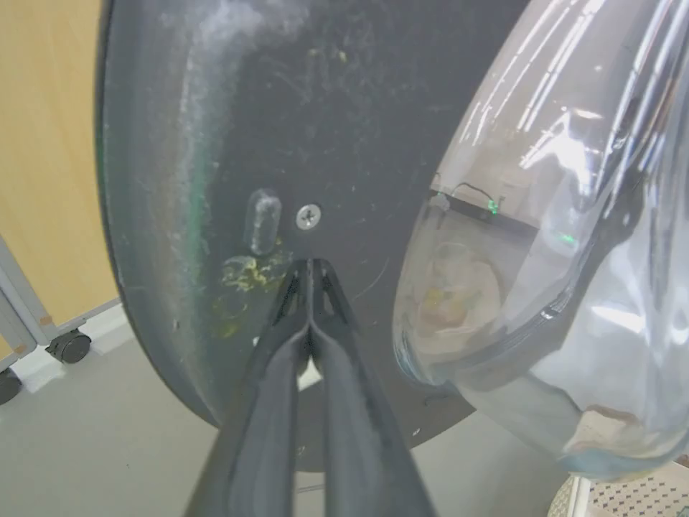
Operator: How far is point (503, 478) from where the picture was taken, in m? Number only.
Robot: 0.538
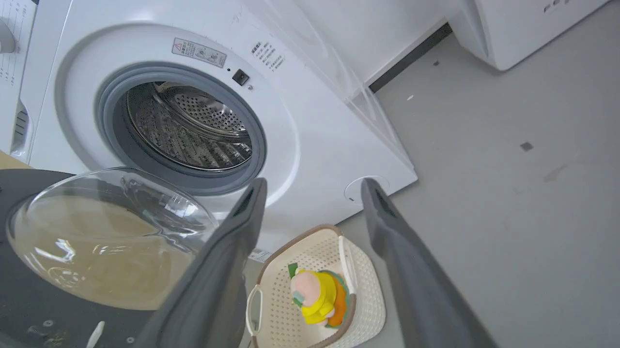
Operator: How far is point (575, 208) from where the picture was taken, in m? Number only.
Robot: 0.370
